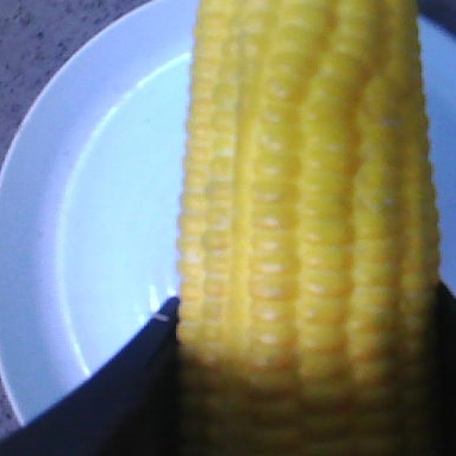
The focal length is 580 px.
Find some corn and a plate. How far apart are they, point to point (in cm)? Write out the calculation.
Corn: at (308, 219), depth ~ 8.5 cm
Plate: at (81, 238), depth ~ 20.7 cm
Offset across the image ~ 7.9 cm
Depth offset = 20.7 - 8.5 = 12.2 cm
Straight-line distance = sqrt(offset across the image**2 + depth offset**2) = sqrt(7.9**2 + 12.2**2) = 14.5 cm
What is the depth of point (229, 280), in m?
0.087
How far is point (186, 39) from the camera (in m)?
0.199
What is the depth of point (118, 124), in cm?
20.7
